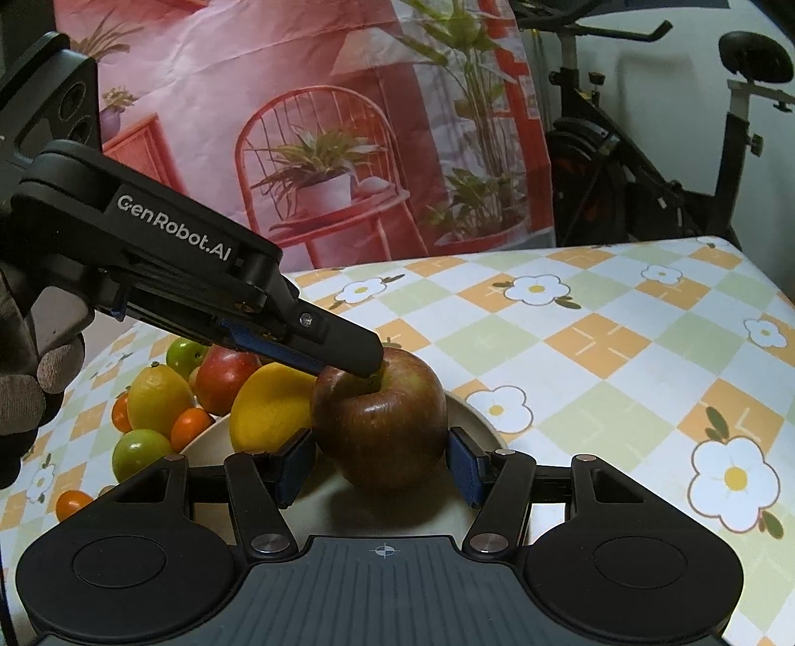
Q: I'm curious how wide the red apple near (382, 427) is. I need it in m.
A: I'd estimate 0.051 m.
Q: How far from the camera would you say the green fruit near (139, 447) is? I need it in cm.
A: It's roughly 19.1 cm from the lens.
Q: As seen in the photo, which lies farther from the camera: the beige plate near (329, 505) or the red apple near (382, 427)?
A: Farther: the beige plate
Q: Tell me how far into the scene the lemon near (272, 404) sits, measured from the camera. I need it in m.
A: About 0.174 m from the camera.
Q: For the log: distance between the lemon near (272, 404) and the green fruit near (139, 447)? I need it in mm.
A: Around 106 mm, point to point.
